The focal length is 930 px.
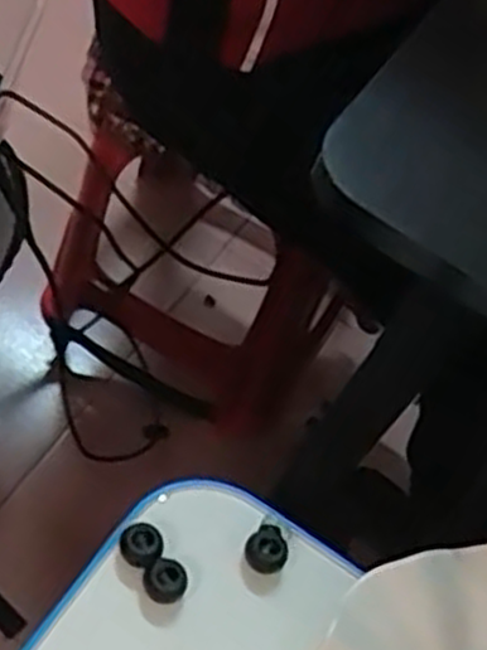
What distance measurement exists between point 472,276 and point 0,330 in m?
0.912

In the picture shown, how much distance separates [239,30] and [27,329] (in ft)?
1.930

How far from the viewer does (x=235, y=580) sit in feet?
1.262

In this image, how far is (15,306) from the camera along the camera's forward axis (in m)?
1.172

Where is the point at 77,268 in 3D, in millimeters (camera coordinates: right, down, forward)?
(-198, -67, 1101)

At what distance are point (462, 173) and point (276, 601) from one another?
0.649ft

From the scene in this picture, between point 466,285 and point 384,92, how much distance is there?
0.097 meters

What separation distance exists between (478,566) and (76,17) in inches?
64.96

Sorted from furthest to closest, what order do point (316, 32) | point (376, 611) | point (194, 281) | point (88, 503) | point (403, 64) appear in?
1. point (194, 281)
2. point (88, 503)
3. point (316, 32)
4. point (403, 64)
5. point (376, 611)

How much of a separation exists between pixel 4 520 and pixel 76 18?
1.141m

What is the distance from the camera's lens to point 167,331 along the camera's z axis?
3.593 feet

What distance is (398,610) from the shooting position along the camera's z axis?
1.235ft

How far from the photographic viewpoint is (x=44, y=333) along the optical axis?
1166mm

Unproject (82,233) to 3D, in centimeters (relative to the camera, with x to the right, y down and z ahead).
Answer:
(-18.6, -10.5, 106.7)

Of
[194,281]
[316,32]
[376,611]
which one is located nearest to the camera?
[376,611]

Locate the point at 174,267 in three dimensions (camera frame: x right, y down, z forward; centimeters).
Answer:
(-9.5, -7.8, 127.9)

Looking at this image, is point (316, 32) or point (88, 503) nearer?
point (316, 32)

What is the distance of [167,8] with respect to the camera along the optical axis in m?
0.703

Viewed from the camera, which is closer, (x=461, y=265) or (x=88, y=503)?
(x=461, y=265)

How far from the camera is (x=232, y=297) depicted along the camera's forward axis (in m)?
1.269

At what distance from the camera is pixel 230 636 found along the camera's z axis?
368 millimetres

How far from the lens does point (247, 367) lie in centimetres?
114.0
